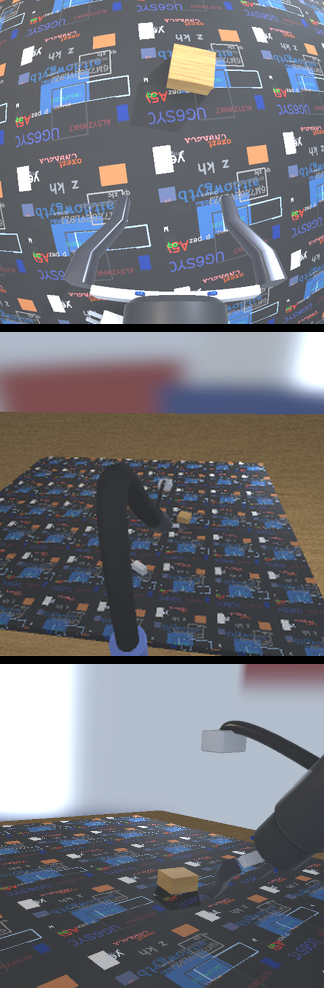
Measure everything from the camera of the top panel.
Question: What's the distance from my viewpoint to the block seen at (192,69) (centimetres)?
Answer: That's 18.6 centimetres.

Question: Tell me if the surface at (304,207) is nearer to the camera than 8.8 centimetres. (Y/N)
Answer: N.

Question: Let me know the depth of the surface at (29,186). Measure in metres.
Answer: It's about 0.191 metres away.

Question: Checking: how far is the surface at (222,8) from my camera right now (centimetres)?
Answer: 22.1 centimetres.

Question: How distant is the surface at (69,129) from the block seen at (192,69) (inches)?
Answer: About 5.6 inches, straight-line.

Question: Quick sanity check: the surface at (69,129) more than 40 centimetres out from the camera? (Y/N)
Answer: N.

